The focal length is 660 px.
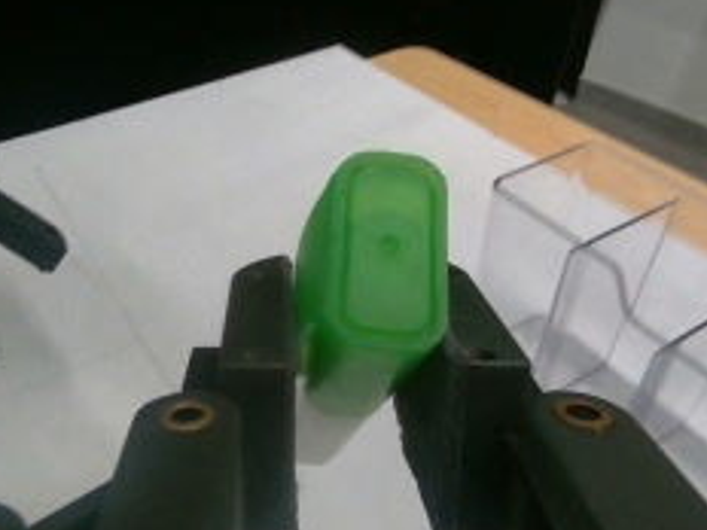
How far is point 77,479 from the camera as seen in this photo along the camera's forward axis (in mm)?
269

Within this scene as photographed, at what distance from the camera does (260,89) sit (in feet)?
1.784

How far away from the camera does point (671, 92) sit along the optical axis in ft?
5.568

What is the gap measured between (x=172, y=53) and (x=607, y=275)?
0.932m

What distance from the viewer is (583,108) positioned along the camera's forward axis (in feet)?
6.155

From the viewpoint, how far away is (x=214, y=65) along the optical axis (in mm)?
1085

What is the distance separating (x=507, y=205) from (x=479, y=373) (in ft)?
0.632

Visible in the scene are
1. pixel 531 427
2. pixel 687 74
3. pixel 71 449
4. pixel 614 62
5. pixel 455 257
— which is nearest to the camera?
pixel 531 427

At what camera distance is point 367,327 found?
0.081 meters

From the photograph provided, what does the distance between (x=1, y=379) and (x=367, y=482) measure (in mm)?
184

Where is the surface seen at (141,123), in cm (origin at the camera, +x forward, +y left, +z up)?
(49.6, 16.3, 10.9)

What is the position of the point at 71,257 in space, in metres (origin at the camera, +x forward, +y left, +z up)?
(0.376, 0.167, 0.005)

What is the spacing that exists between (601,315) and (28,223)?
23.8 cm

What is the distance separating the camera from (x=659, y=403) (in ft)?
0.777

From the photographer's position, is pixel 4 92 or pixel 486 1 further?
pixel 486 1

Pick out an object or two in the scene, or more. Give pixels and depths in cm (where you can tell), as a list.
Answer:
- green cap (373, 266): 8.3 cm
- clear divided box (629, 321)

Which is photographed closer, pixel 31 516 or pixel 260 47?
pixel 31 516

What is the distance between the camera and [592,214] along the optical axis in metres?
0.299
